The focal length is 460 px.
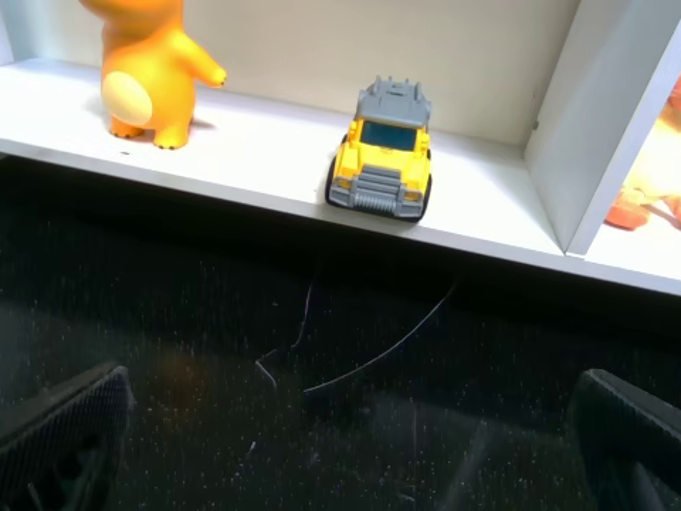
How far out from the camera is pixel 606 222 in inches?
13.23

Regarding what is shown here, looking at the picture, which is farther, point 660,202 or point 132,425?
point 660,202

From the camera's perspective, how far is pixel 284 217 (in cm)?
46.2

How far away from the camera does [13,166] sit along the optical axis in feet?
1.564

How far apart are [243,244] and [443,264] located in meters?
0.186

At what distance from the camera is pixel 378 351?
32.9 centimetres

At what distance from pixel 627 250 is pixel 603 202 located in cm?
6.2

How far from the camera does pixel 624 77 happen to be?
26.3 centimetres

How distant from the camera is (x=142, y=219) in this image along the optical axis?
0.428 meters

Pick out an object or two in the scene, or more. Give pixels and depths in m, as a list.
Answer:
- yellow truck (385, 149): 0.269 m

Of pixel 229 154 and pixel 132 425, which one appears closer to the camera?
pixel 132 425

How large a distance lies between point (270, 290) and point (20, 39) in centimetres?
39.2

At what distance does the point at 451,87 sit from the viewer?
0.432 m

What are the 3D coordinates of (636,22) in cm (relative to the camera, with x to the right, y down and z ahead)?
(16.6, -13.1, 26.3)

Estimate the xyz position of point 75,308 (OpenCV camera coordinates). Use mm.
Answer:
(-190, 38, 321)

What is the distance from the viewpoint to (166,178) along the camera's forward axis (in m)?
0.313

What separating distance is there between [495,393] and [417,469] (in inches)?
3.38

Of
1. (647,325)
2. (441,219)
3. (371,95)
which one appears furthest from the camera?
(647,325)
